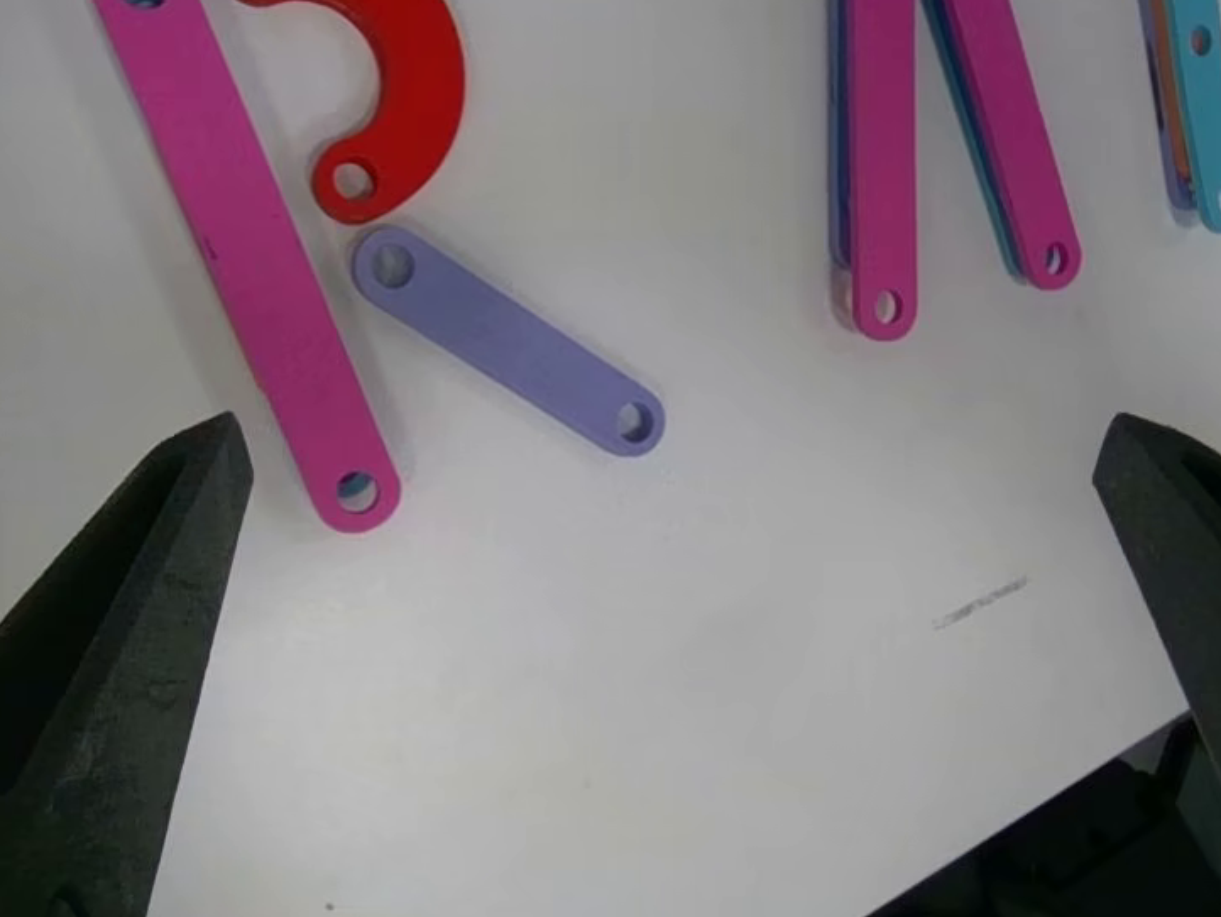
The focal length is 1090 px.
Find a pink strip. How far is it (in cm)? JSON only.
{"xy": [168, 49], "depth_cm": 22.3}
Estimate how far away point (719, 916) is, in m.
0.306
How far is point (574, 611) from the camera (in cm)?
28.2
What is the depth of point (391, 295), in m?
0.249
